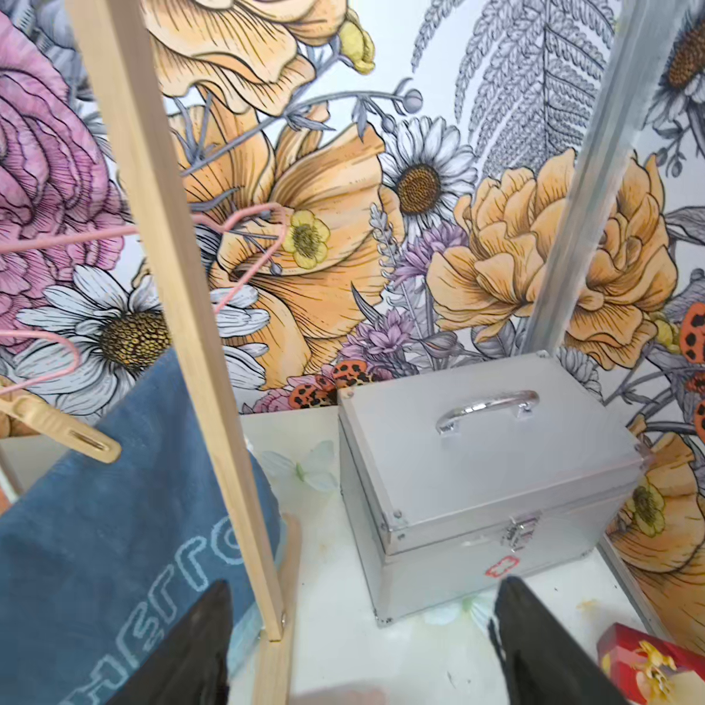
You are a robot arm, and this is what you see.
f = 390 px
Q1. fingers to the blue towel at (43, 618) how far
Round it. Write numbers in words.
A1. twenty-four centimetres

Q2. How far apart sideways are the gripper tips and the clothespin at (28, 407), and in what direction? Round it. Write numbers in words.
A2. nineteen centimetres to the left

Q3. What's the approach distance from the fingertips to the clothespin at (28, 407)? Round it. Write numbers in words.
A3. twelve centimetres

